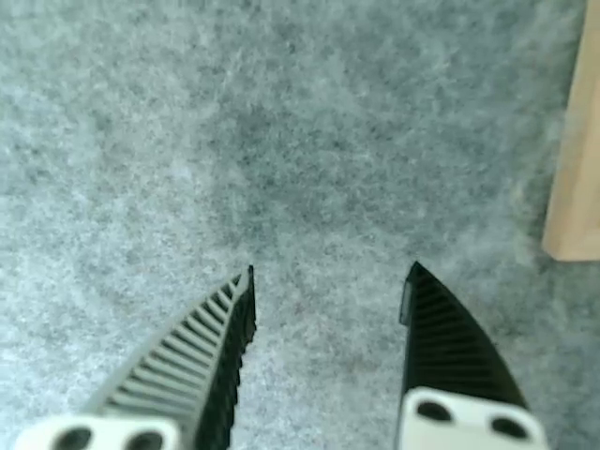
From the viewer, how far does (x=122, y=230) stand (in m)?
0.126

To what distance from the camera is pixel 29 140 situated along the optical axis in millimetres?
116

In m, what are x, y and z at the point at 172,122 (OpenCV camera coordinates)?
(-0.034, -0.028, 0.114)

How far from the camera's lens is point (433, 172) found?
0.391 feet

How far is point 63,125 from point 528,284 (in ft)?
0.470

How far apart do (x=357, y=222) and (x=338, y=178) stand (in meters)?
0.015

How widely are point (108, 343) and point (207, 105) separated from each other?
0.086 metres

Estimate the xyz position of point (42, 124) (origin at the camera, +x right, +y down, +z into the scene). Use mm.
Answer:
(-68, -27, 114)

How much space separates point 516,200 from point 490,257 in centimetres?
1.9

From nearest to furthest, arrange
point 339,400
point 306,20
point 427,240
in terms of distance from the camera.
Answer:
point 306,20 → point 427,240 → point 339,400

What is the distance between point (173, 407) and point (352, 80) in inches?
3.40

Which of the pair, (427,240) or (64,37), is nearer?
(64,37)

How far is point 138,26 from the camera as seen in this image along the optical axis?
0.105 m

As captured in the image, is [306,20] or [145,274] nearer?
[306,20]

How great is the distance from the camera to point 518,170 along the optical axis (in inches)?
4.68

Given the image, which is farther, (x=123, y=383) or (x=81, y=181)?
(x=81, y=181)

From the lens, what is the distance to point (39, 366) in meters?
0.145

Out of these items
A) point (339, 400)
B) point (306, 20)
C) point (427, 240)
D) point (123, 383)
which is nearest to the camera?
point (123, 383)

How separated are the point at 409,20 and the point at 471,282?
78 millimetres

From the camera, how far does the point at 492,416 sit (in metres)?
0.069

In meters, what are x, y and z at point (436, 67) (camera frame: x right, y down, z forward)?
(0.036, -0.041, 0.109)

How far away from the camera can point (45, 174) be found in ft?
0.393

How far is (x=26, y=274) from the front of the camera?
13.2 centimetres
